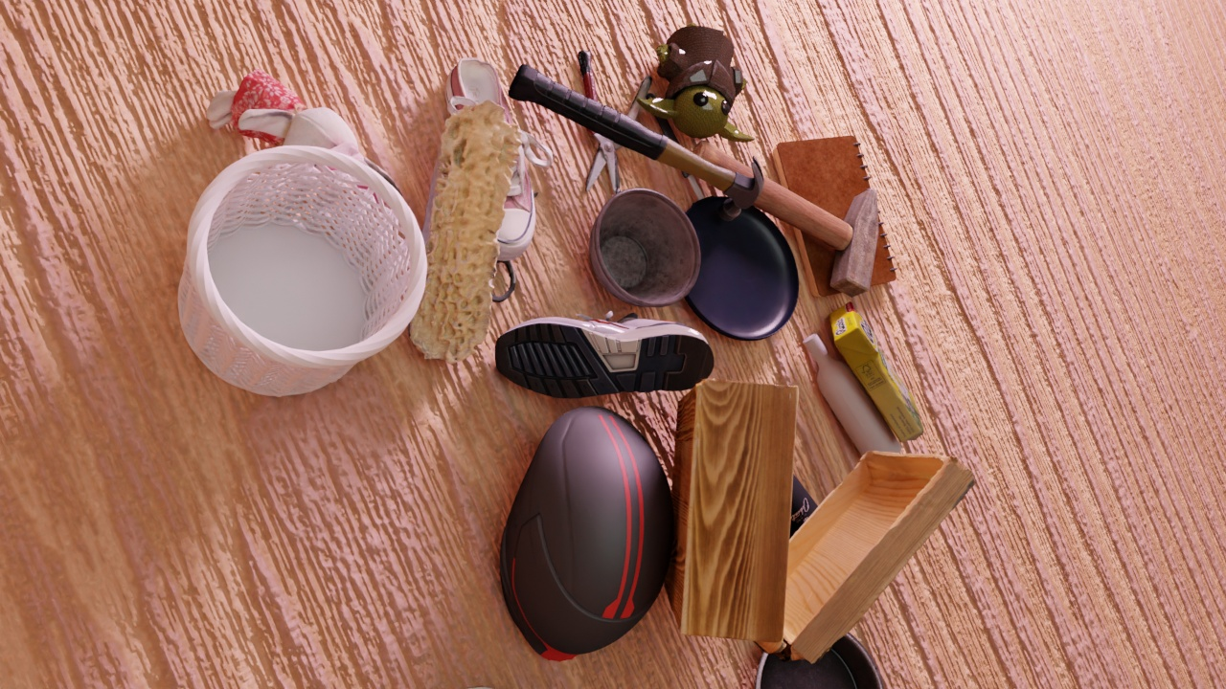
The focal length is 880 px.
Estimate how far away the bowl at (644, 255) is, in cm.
105.7
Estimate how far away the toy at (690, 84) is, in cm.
114.7
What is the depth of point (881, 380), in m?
1.17
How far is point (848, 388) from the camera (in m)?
1.16
